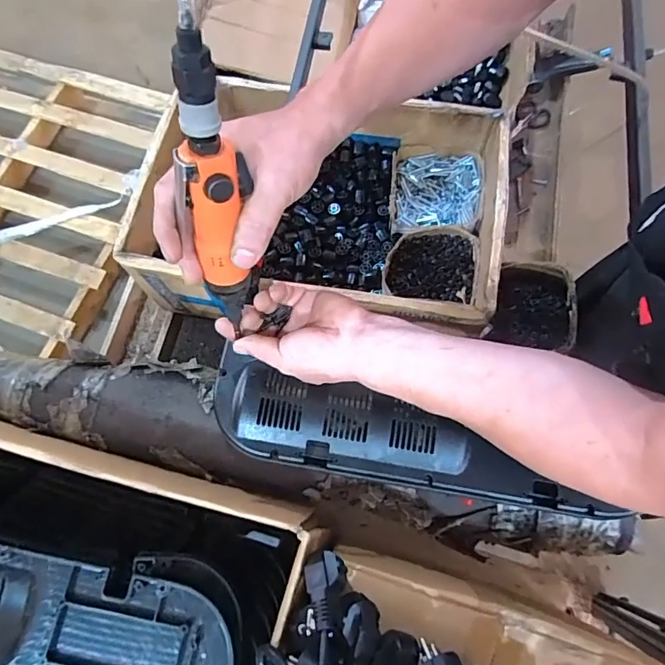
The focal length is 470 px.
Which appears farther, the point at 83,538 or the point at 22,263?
the point at 22,263

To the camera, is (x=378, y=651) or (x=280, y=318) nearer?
(x=378, y=651)

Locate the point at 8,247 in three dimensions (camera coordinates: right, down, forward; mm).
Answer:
(-1041, -271, 1523)

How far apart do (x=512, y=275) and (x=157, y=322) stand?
62.5 centimetres

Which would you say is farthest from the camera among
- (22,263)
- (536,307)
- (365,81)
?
(22,263)

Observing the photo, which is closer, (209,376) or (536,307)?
(209,376)

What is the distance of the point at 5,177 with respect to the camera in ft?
5.403

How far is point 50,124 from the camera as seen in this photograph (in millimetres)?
1697

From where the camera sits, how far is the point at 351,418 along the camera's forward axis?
0.500 metres

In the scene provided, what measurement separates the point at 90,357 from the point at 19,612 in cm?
28.9

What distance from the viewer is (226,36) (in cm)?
83.7

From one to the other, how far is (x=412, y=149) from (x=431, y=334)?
1.604 feet

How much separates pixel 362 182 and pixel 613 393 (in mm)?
548

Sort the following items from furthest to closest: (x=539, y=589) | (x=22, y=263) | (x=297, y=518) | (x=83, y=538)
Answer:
(x=22, y=263), (x=539, y=589), (x=83, y=538), (x=297, y=518)

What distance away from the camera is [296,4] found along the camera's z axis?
85.6 centimetres

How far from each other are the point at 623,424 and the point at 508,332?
15.94 inches

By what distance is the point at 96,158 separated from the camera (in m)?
1.790

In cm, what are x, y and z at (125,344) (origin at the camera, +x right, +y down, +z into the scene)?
(-36.6, 2.1, 83.9)

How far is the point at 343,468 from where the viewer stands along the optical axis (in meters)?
0.489

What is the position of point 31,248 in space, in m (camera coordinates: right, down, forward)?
(-0.948, -0.264, 1.491)

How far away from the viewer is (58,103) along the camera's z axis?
1.759 meters

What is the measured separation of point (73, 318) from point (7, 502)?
3.461 feet

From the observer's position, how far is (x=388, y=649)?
0.386 meters
